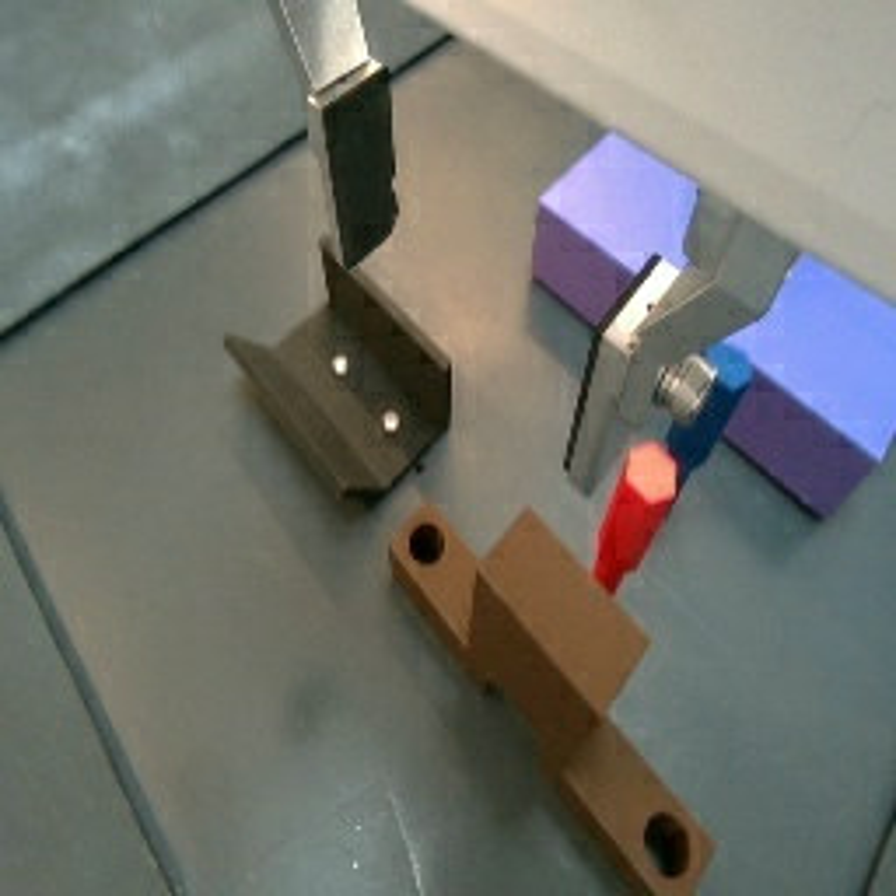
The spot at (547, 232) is 39 mm above the work surface.
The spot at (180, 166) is 20 mm above the work surface.
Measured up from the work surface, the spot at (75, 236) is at 19 mm.
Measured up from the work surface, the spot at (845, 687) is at 0 mm.
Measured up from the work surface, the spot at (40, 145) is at 56 mm.
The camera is 294 mm above the work surface.
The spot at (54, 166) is 47 mm above the work surface.
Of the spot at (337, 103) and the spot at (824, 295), the spot at (337, 103) is higher.
